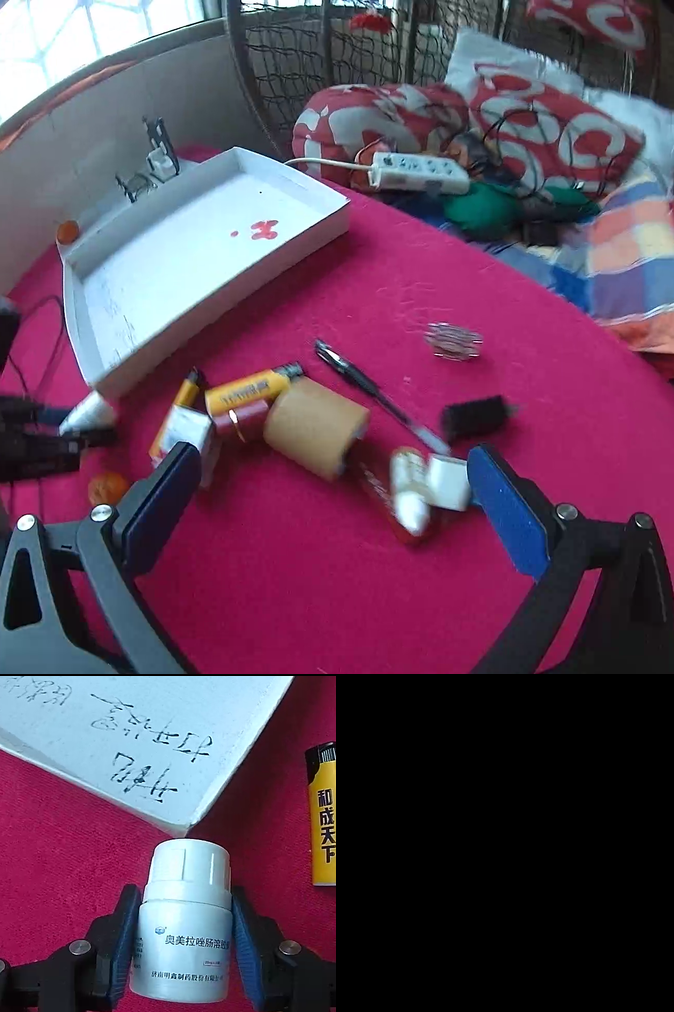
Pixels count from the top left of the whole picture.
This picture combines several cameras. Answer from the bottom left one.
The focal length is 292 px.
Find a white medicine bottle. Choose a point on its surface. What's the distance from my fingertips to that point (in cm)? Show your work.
Where the fingertips would meet: at (182, 900), depth ≈ 13.1 cm
White medicine bottle: at (183, 930), depth ≈ 9.1 cm
Ahead = object depth − fingertip depth = 9.1 − 13.1 = -4.0 cm
Right of the fingertips ≈ 0.1 cm
Down from the fingertips ≈ 0.0 cm
Distance = √(ahead² + right² + down²) = √((-4.0)² + 0.1² + 0.0²) = 4.0 cm
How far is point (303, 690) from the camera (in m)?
0.17
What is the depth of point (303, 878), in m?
0.15
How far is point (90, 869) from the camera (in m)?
0.14
